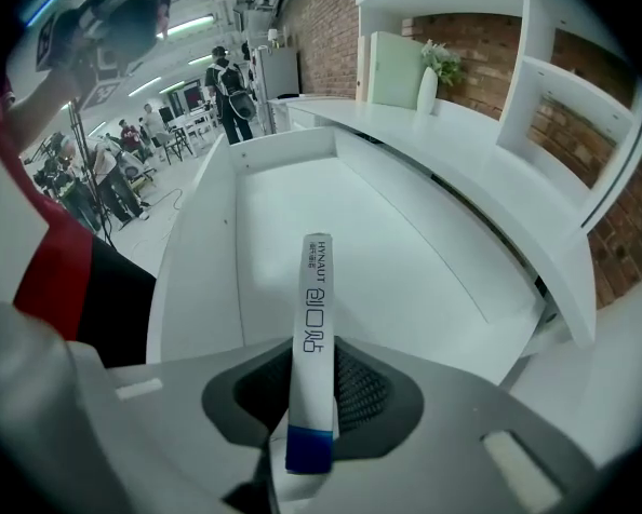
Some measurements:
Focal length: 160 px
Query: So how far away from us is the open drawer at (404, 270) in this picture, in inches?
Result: Around 7.9 inches.
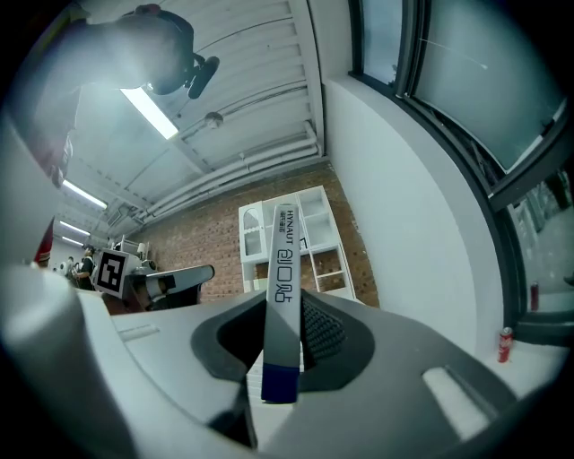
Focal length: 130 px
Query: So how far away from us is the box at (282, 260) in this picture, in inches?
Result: Around 4.0 inches.
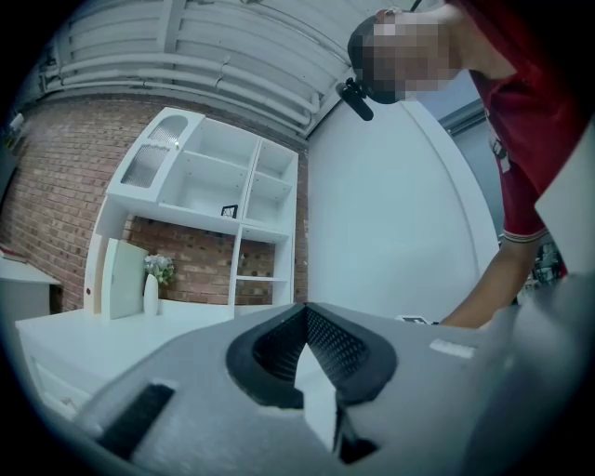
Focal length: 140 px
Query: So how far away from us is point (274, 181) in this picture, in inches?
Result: Around 33.1 inches.
